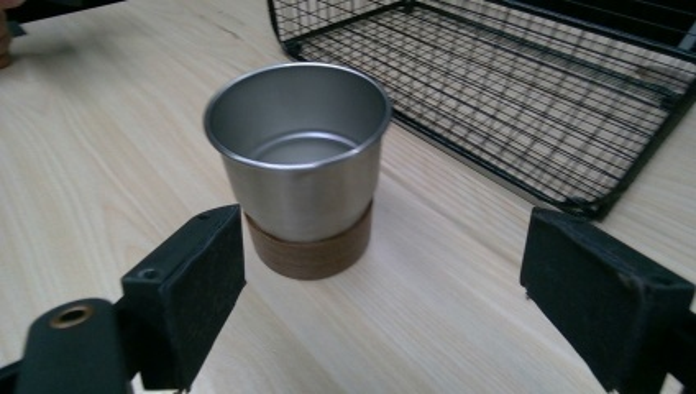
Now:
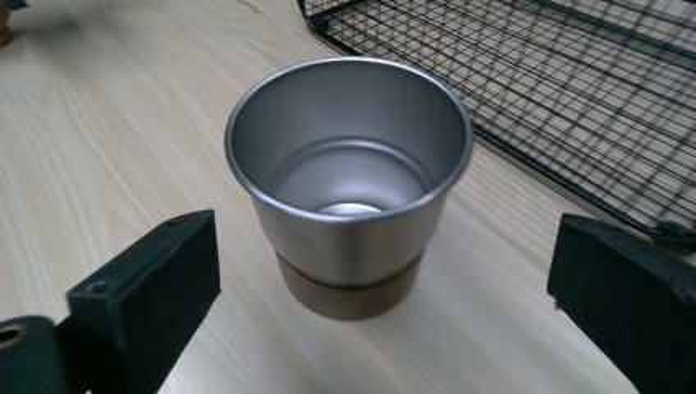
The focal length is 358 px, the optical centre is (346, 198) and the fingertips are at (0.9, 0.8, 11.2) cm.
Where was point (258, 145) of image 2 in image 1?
[232, 130]
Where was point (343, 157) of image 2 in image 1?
[304, 147]
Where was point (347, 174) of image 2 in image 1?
[306, 159]
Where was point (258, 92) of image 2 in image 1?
[232, 88]
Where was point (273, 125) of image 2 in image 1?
[244, 116]
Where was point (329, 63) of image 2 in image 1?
[287, 67]
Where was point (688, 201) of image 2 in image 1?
[591, 180]
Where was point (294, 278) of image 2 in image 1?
[262, 240]
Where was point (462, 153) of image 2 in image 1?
[383, 118]
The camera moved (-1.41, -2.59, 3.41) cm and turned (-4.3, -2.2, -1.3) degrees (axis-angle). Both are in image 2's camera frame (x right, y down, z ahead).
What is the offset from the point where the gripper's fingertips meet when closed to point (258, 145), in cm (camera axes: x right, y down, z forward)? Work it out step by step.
Same point in image 1: (232, 130)
Lens distortion: small
With the camera's turn undone = (232, 130) rotated by (4.3, 2.2, 1.3) degrees = (247, 100)
Disparity in y = 100 - 145 = -45 px
Pixels from centre = 100 - 198 = -98 px
Depth = (focal length * move down - pixels from centre * move ahead) / disparity = (358 * (-2.59) - (-98) * 3.41) / (-45) = (-927.22 - (-334.18)) / (-45) = -593.04 / (-45) = 13.2 cm
Right of the camera = (x - centre x) * depth / focal length = (258 - 346) * 13.2 / 358 = -3.2 cm
Down from the camera = (y - centre y) * depth / focal length = (145 - 198) * 13.2 / 358 = -2.0 cm
Offset = (right, down, depth) - fingertips = (-3.2, -2.0, 13.2) - (0.9, 0.8, 11.2) = (-4.1, -2.8, 2.0) cm
Between the fingers? no
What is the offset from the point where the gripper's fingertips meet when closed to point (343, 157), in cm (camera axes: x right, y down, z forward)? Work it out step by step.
Same point in image 1: (304, 147)
Lens distortion: small
With the camera's turn undone = (304, 147) rotated by (4.3, 2.2, 1.3) degrees = (319, 119)
Disparity in y = 119 - 157 = -38 px
Pixels from centre = 119 - 198 = -79 px
Depth = (focal length * move down - pixels from centre * move ahead) / disparity = (358 * (-2.59) - (-79) * 3.41) / (-38) = (-927.22 - (-269.39)) / (-38) = -657.83 / (-38) = 17.3 cm
Right of the camera = (x - centre x) * depth / focal length = (343 - 346) * 17.3 / 358 = -0.1 cm
Down from the camera = (y - centre y) * depth / focal length = (157 - 198) * 17.3 / 358 = -2.0 cm
Offset = (right, down, depth) - fingertips = (-0.1, -2.0, 17.3) - (0.9, 0.8, 11.2) = (-1.0, -2.8, 6.1) cm
Between the fingers? no
